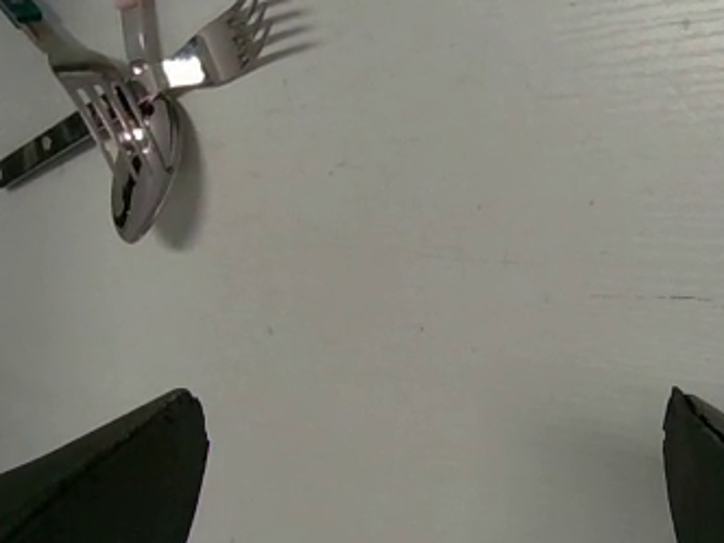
Range to the spot at <35, 247>, in cm? Leave out the unit.
44.7
Range to the spot at <576, 421>, in cm? Leave out the unit.
27.7
Range to the spot at <443, 22>, in cm? Leave out the unit.
29.2
Range to the spot at <38, 247>, in cm? Leave out the unit.
44.6
Range to the spot at <1, 138>, in cm? Leave out the unit.
45.4
